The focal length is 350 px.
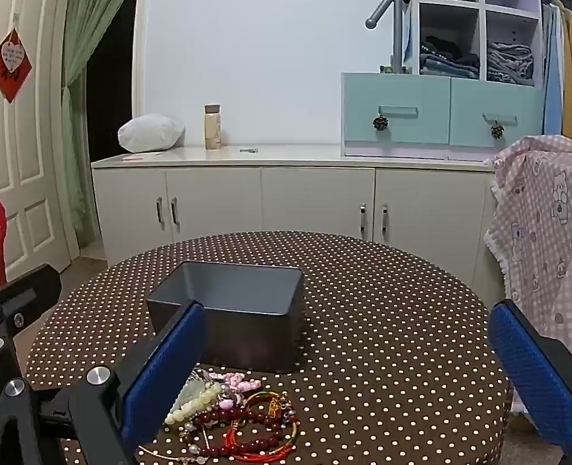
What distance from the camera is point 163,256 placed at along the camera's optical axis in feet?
1.870

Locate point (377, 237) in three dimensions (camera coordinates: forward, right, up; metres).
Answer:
(1.124, 0.301, -0.019)

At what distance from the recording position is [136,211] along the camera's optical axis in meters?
1.297

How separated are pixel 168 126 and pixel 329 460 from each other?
5.174 feet

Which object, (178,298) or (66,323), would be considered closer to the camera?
(178,298)

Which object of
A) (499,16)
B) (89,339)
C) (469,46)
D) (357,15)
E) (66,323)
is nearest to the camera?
(89,339)

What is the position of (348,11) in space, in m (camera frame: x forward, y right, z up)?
(1.298, 0.240, 0.967)

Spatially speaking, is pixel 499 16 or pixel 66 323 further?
pixel 499 16

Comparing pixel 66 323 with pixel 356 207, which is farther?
pixel 356 207

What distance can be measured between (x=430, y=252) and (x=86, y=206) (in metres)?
2.343

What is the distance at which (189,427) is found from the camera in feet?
0.771

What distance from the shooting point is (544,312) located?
72.2 centimetres

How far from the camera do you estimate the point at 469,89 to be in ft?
3.223

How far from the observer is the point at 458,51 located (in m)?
1.079

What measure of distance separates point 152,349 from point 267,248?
51.1cm

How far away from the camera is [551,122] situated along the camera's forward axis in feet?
2.906

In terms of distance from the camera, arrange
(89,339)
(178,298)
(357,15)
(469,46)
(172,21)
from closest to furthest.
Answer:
(178,298)
(89,339)
(469,46)
(357,15)
(172,21)

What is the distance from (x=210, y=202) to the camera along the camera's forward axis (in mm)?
1213

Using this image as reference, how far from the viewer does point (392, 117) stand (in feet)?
3.533

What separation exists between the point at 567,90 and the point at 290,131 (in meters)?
1.169

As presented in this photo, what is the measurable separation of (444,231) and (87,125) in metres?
2.509

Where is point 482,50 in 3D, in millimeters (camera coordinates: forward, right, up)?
(934, 650, 621)

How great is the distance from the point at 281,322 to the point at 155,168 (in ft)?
3.593
